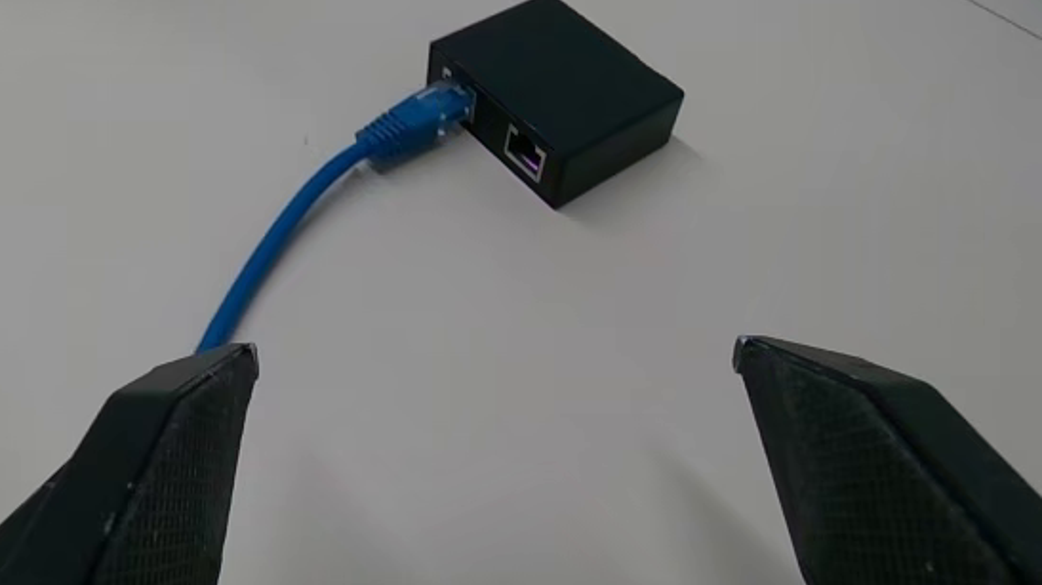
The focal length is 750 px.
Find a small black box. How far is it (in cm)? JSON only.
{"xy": [570, 111], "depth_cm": 18.5}
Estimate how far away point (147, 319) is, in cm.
16.5
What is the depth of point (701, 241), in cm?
19.0
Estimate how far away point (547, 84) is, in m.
0.190
